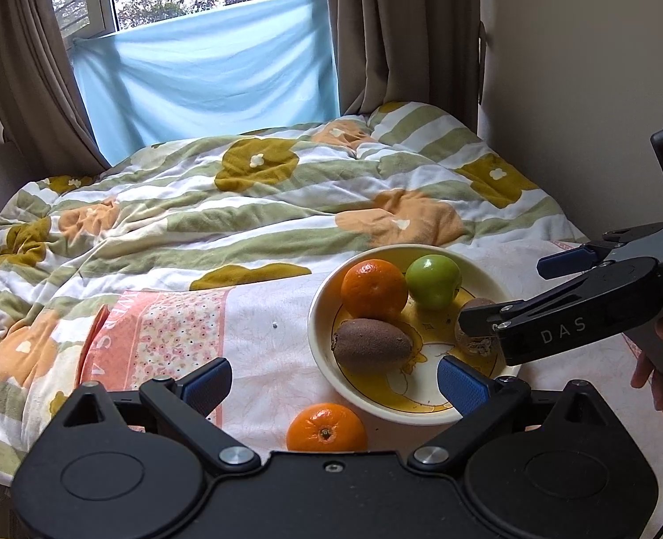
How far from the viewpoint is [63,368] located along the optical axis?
0.502 meters

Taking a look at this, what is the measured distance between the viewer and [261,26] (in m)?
1.094

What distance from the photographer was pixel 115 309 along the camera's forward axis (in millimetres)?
371

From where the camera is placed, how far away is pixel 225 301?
0.364m

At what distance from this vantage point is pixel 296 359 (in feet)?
0.995

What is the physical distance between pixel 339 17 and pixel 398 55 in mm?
261

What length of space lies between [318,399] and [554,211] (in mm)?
715

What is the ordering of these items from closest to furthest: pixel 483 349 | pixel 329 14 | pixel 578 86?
pixel 483 349
pixel 578 86
pixel 329 14

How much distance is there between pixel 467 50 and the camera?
1.068 meters

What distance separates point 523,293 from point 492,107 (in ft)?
3.832

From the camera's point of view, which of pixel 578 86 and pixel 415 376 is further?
pixel 578 86

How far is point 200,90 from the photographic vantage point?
1.225 meters

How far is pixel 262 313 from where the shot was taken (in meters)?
0.346

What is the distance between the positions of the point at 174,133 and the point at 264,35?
597 millimetres

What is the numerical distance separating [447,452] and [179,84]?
1576 millimetres

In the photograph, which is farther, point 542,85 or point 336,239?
point 542,85

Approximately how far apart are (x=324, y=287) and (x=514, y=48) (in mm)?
1233

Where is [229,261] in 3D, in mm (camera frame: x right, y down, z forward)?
(-221, -18, 694)

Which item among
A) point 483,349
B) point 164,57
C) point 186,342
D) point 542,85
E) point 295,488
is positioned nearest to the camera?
point 295,488

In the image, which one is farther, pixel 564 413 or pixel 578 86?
pixel 578 86

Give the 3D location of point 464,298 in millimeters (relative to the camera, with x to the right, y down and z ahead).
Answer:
(141, 30, 329)

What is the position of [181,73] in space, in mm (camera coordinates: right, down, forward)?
(-656, -867, 1150)

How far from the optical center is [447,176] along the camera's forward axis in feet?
2.651
